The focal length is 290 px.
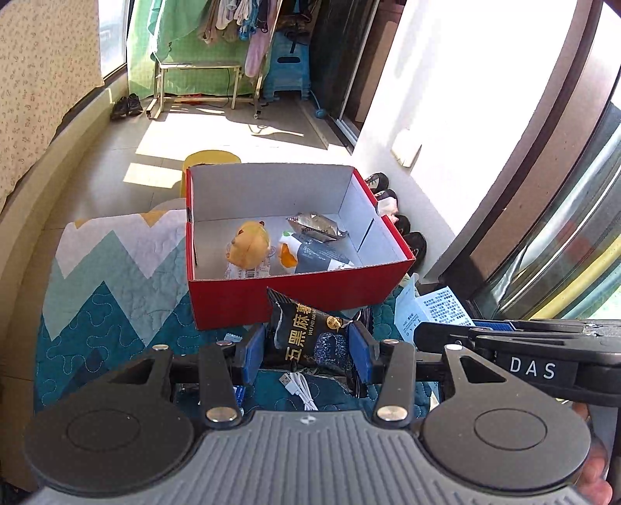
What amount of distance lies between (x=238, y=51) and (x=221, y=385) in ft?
6.561

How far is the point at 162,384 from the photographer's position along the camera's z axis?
6.8cm

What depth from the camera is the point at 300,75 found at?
6.005 ft

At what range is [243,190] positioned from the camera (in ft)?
1.454

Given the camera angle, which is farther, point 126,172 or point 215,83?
point 215,83

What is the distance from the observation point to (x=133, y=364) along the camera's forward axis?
7.6 centimetres

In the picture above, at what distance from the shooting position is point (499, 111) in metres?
0.546

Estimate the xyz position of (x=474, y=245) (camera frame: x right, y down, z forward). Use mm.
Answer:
(501, -40, 768)

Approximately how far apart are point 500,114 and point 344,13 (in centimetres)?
140.3

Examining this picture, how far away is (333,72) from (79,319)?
6.208ft

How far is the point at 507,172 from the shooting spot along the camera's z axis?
0.589 m

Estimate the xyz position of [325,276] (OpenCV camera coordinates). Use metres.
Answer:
(0.020, 0.019, 0.318)

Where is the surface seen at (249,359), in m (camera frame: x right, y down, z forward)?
(-0.021, 0.036, 0.098)

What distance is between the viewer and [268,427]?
56 millimetres

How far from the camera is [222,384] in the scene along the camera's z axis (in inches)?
2.83

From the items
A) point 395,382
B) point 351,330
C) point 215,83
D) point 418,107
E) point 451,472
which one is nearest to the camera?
point 451,472

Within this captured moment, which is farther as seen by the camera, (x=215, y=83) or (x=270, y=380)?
(x=215, y=83)

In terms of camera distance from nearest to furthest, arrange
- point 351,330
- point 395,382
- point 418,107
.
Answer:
1. point 395,382
2. point 351,330
3. point 418,107

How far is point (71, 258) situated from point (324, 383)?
42.3cm

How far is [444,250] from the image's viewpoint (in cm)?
80.7

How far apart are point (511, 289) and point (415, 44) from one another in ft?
2.899

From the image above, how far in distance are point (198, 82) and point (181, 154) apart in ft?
2.674
